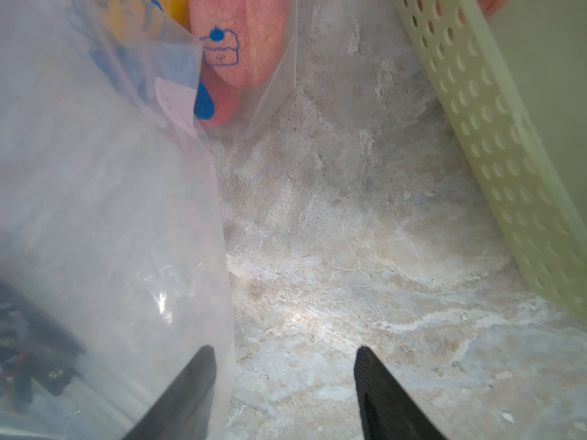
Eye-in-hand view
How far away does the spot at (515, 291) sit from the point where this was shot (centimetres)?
Its depth is about 18.9 centimetres.
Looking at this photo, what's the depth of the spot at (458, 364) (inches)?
7.9 inches from the camera.
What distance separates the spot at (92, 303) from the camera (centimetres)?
Around 28.0 centimetres.
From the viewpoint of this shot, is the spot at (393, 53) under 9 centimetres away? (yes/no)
No
